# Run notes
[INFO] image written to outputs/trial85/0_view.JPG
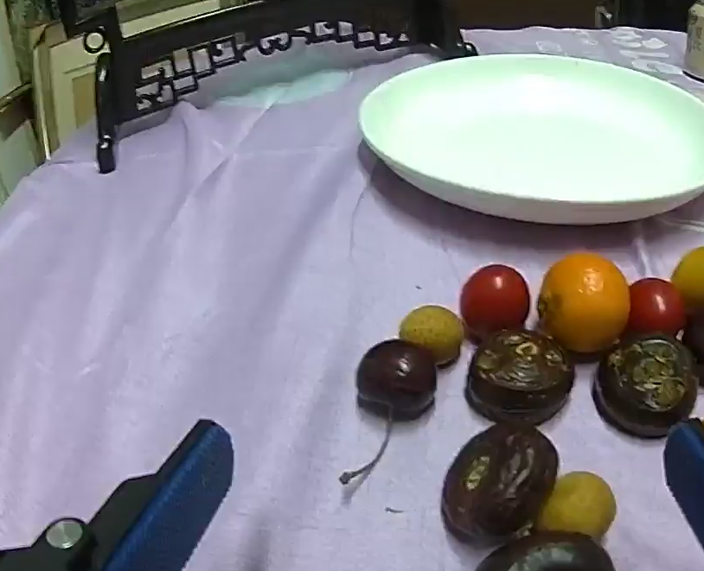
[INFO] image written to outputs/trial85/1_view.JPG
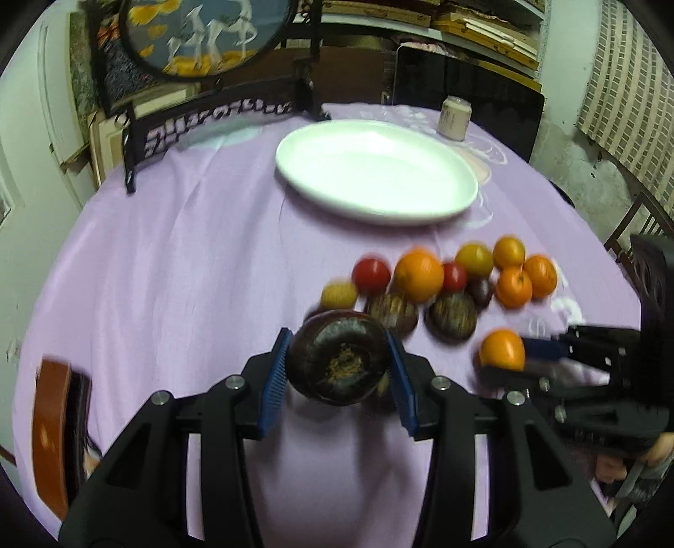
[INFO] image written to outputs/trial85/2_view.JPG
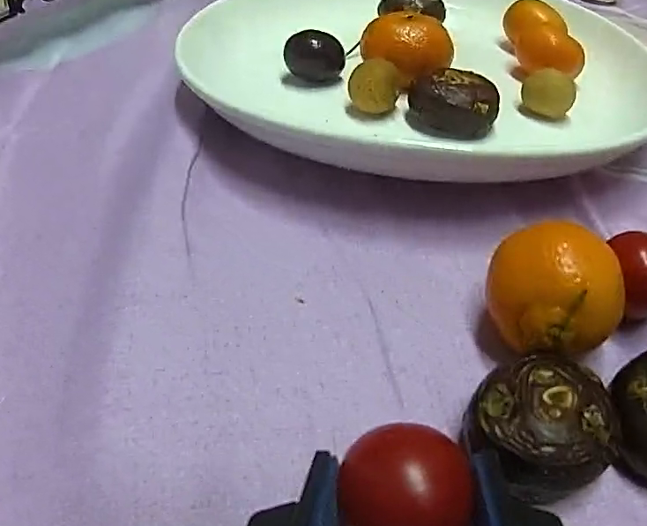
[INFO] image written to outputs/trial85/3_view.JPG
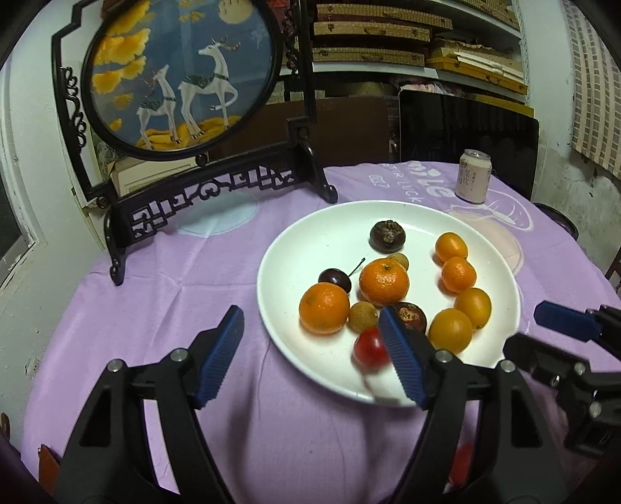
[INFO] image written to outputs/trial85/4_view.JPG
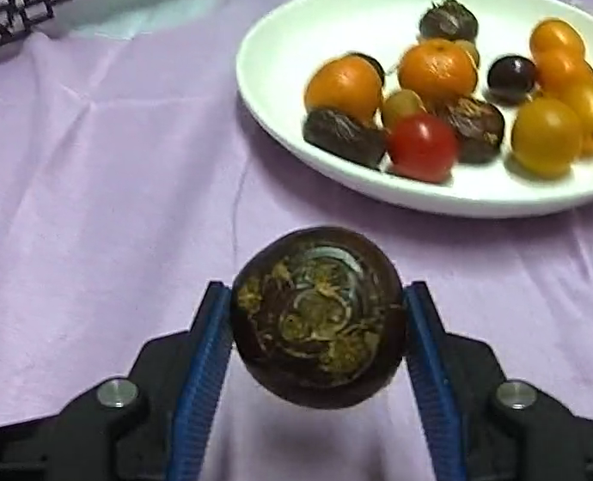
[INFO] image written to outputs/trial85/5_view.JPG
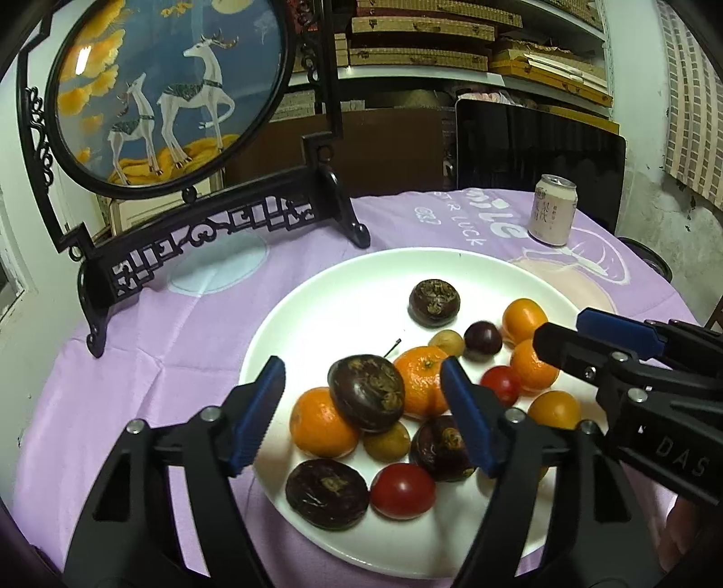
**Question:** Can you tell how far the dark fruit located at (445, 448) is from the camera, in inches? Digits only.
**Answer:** 4.7

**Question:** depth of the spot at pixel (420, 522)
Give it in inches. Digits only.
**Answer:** 4.1

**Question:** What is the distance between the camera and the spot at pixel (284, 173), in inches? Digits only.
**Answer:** 12.5

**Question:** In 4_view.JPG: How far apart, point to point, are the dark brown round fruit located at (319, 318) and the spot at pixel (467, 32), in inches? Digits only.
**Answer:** 11.2

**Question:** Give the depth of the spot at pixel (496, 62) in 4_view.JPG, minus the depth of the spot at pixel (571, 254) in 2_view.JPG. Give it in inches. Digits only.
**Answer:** 5.6

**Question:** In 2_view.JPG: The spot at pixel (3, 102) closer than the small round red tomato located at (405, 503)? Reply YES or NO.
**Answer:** NO

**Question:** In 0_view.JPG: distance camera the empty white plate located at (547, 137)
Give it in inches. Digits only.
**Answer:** 13.8

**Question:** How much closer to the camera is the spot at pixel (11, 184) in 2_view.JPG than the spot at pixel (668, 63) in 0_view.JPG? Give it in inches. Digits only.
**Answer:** 10.3

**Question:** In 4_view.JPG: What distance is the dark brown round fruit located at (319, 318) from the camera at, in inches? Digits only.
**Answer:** 4.2

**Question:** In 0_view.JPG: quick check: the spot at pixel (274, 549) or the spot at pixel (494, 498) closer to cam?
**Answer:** spot at pixel (494, 498)

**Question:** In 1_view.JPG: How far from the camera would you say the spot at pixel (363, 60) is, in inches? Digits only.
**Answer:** 34.2

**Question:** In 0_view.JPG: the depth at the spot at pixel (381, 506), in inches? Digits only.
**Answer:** 6.7

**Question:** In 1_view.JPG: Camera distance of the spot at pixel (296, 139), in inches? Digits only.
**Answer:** 12.8

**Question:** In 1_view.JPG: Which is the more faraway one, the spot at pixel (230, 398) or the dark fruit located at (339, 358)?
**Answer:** dark fruit located at (339, 358)

